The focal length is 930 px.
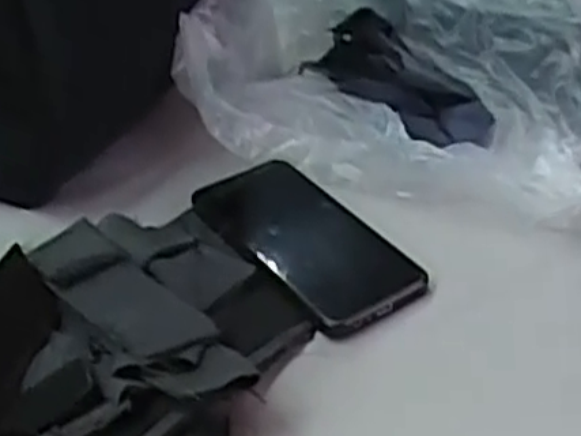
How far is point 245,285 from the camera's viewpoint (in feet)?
1.822

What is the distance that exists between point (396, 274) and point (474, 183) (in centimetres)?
8.9

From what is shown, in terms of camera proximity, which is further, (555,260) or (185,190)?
(185,190)

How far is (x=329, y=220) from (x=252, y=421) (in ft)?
0.515

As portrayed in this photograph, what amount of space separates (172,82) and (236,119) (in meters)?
0.055

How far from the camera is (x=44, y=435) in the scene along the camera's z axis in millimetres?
450

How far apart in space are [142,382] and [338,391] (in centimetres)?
10.5

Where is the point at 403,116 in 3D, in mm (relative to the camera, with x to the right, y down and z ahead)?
(79, -71, 653)

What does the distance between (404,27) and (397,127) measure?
3.72 inches

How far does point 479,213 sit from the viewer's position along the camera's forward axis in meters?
0.599

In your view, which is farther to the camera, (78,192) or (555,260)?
(78,192)

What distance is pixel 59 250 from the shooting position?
0.574m

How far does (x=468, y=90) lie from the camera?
659 millimetres

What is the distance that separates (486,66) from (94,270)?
1.001 feet

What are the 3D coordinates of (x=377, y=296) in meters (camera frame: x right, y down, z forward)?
(0.051, 0.046, 0.545)

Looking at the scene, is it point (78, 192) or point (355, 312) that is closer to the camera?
point (355, 312)

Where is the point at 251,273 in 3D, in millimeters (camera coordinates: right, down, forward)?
(-24, 33, 565)

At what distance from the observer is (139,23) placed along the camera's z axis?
2.135 ft

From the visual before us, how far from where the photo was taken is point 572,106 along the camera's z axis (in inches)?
24.88

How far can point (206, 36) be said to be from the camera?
0.670 metres

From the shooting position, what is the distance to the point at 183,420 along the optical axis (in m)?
0.470
